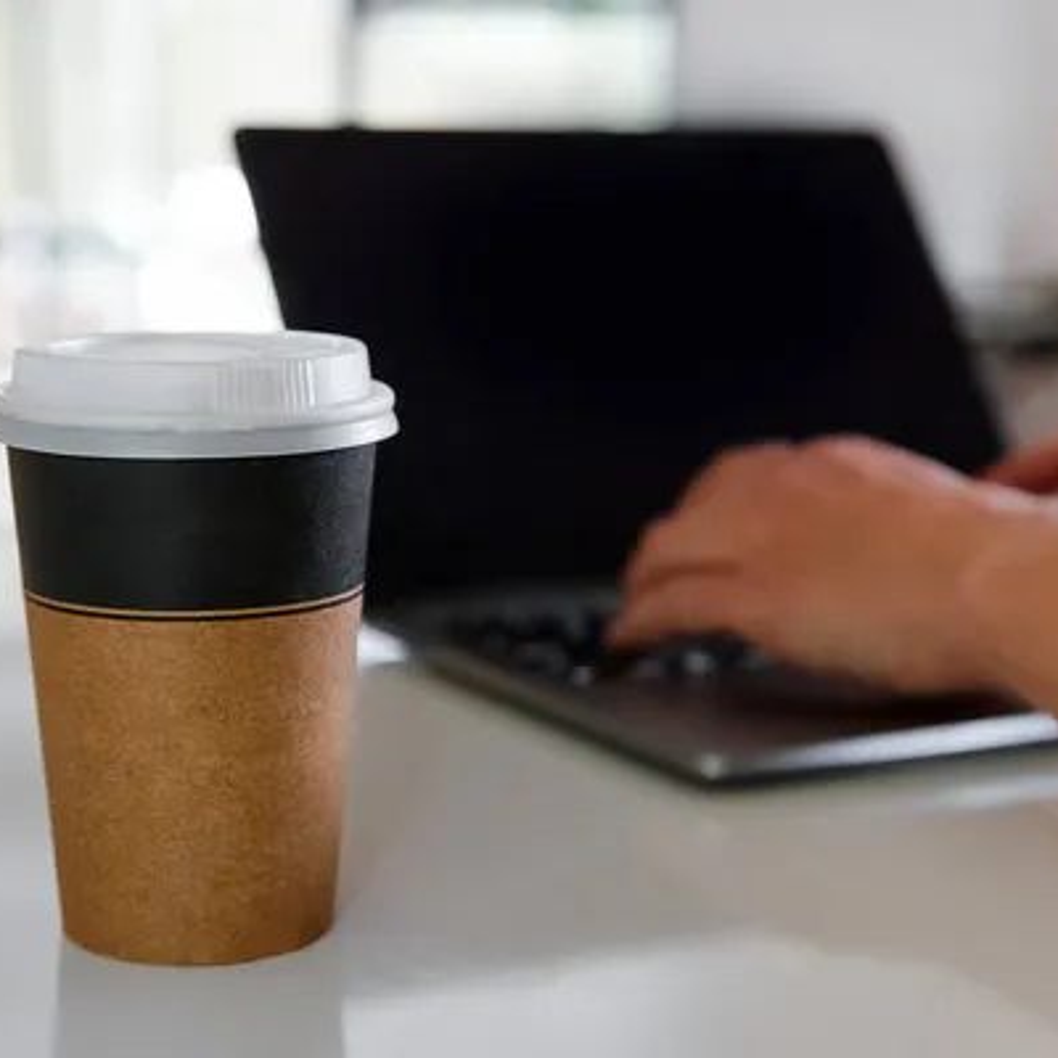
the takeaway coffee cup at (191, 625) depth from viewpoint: 599 millimetres
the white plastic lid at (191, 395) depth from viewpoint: 586 millimetres
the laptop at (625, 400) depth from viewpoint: 1022 millimetres
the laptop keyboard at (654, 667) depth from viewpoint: 861 millimetres
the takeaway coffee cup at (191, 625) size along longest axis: 144 millimetres
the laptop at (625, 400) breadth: 323 millimetres
